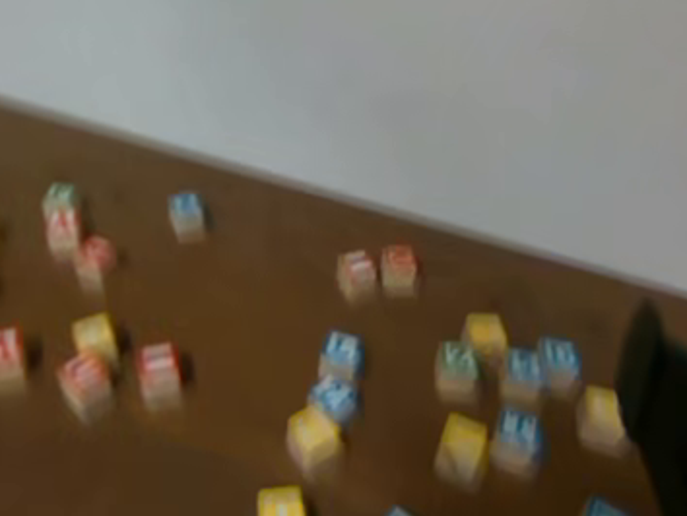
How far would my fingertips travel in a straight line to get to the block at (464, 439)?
The straight-line distance between the gripper tips and the block at (464, 439) is 44.4 centimetres.
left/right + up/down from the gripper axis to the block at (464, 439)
To line the gripper up with the block at (464, 439) in its own frame, it should move 12.7 centimetres right and 31.9 centimetres down.
